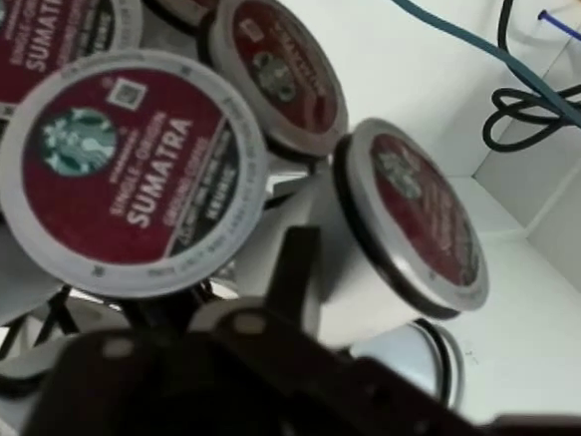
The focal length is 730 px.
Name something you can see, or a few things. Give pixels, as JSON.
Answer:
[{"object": "maroon-lidded round pod", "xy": [423, 210]}]

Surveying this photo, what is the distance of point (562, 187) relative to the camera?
2.775 ft

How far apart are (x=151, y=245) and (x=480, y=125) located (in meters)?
0.735

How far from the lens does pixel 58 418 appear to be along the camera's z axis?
98 millimetres

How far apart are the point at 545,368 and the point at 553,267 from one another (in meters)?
0.209

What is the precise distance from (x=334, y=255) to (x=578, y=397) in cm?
60.5

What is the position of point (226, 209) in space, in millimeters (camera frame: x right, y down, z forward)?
(-12, -2, 146)

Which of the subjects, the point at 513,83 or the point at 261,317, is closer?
the point at 261,317

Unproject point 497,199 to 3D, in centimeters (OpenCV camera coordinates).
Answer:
(26.2, -2.4, 90.2)

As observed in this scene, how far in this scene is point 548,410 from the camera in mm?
636

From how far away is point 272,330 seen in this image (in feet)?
0.377

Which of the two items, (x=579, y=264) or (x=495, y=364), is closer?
(x=495, y=364)

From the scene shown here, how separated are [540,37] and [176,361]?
74.2cm

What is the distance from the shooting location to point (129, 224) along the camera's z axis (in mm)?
146

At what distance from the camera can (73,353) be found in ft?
0.364

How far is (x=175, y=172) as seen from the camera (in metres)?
0.148

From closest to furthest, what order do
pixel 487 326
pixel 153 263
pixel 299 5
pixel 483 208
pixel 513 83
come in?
pixel 153 263
pixel 299 5
pixel 487 326
pixel 513 83
pixel 483 208

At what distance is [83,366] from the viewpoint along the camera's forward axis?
0.353ft
